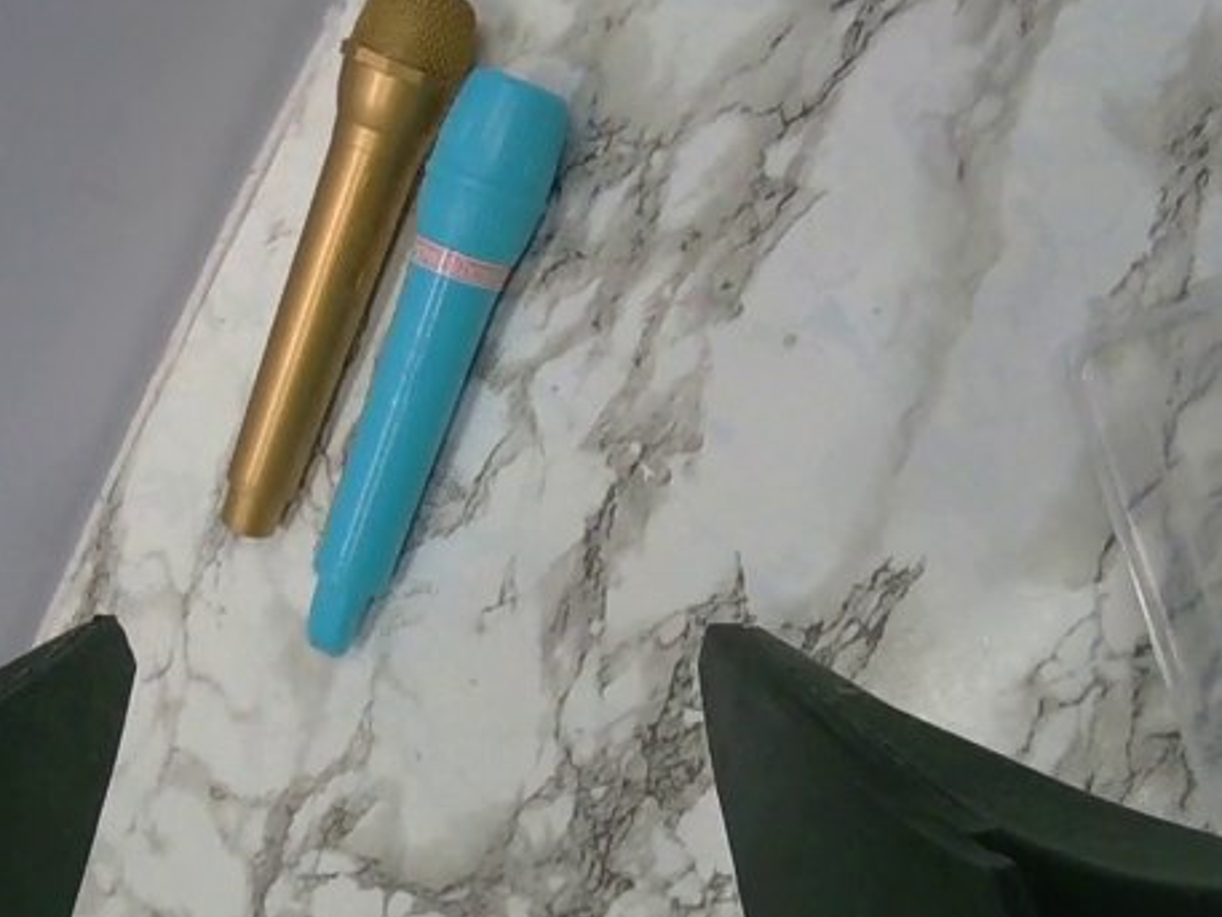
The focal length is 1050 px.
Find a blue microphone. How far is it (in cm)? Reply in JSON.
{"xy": [493, 167], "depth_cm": 36.5}
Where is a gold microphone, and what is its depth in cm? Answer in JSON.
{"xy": [410, 46], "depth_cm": 38.4}
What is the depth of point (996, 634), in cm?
30.4
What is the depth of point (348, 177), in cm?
40.3
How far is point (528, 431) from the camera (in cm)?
39.8
